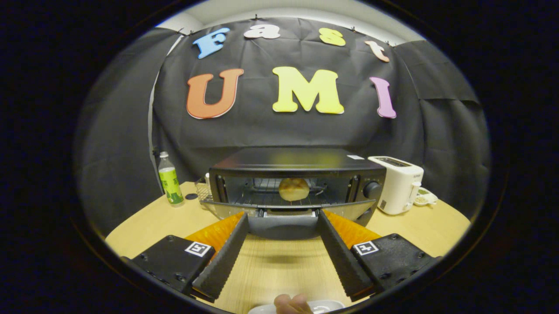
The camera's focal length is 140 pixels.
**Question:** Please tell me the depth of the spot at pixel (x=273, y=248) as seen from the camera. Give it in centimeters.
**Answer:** About 23.8 cm

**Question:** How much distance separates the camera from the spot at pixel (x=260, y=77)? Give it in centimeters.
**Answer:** About 58.2 cm

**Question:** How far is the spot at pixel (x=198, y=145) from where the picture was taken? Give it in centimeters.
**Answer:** About 58.8 cm

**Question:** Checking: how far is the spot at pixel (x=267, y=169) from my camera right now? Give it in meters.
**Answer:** About 0.214 m

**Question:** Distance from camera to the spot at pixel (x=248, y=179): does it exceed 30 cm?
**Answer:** Yes

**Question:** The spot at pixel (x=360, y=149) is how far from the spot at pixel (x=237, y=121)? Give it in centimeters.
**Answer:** About 59.6 cm

